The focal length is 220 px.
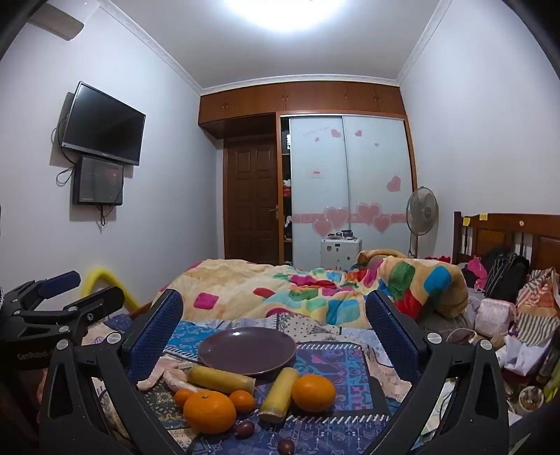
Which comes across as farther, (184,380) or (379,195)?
(379,195)

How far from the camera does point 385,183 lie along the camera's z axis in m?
2.063

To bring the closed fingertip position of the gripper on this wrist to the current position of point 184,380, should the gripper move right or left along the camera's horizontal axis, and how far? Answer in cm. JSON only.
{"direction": "left", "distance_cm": 14.8}

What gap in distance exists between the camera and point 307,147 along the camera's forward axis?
2.221m

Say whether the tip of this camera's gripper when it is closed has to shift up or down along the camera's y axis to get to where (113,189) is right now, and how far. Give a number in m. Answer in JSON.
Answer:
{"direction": "up", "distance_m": 0.322}

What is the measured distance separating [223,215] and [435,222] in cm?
264.2

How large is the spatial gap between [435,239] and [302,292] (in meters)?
1.596

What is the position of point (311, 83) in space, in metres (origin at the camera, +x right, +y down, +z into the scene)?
(0.453, -1.770, 2.111)

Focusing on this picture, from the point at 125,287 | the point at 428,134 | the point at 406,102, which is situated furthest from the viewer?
the point at 406,102

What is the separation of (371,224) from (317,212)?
0.597m

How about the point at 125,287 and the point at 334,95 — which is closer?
the point at 125,287

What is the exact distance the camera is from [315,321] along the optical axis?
616 millimetres

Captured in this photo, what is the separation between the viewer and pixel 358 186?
2127mm

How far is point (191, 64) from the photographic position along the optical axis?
1.720 m

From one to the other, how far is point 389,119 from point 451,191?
3.926 feet

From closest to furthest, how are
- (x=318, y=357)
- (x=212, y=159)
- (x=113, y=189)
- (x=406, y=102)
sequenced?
(x=318, y=357), (x=113, y=189), (x=406, y=102), (x=212, y=159)

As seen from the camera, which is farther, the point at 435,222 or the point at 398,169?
the point at 398,169

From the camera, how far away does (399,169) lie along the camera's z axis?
201.8cm

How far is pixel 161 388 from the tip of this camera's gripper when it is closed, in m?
0.314

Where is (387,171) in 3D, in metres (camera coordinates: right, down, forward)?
(1.237, -0.656, 2.048)

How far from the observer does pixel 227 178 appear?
2999mm

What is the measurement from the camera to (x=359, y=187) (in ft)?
6.979

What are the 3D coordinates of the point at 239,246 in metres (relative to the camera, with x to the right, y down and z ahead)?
(-0.475, 0.194, 3.009)

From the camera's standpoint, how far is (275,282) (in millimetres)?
988

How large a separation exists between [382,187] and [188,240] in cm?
218.9

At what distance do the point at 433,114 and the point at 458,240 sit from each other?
115.9cm

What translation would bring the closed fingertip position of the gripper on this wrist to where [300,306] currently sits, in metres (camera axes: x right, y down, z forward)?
(0.095, 0.226, 0.605)
